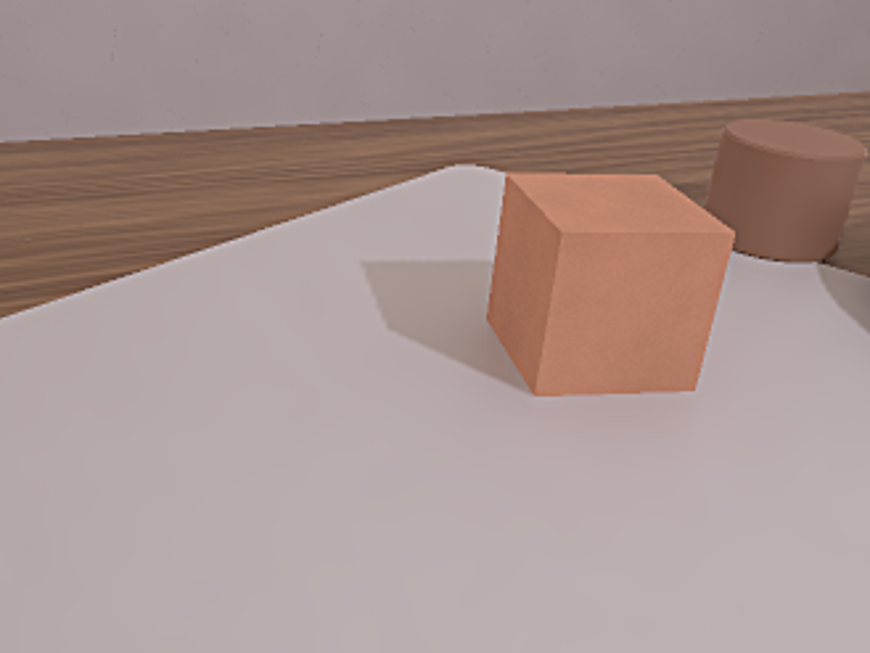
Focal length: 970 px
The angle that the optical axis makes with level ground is 26°.
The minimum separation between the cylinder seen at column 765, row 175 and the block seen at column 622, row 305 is 8.8 cm.
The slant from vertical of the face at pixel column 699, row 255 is 0°.
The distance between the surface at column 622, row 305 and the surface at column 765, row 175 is 14.1 cm.
